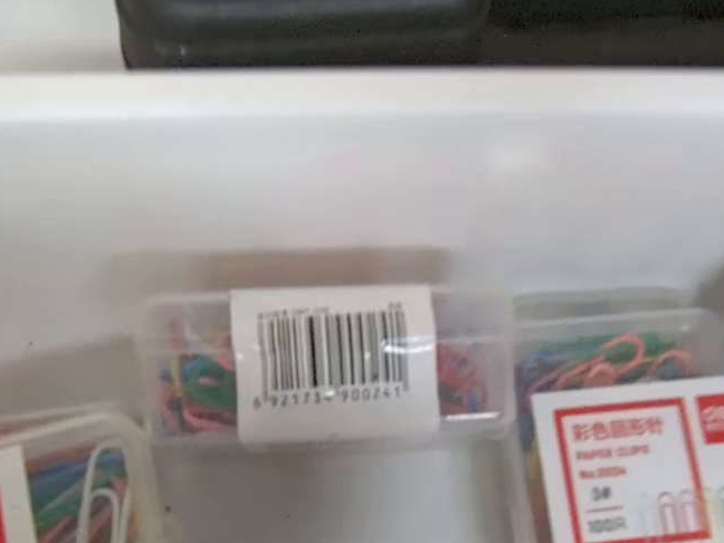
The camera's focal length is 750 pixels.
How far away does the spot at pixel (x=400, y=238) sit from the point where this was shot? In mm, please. 154 millimetres
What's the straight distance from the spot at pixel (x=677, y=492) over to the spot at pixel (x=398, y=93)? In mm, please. 92 millimetres
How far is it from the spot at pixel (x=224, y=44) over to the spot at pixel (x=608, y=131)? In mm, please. 71 millimetres
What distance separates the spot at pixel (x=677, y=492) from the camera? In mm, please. 148 millimetres
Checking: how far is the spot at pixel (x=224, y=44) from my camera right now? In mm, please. 149 millimetres
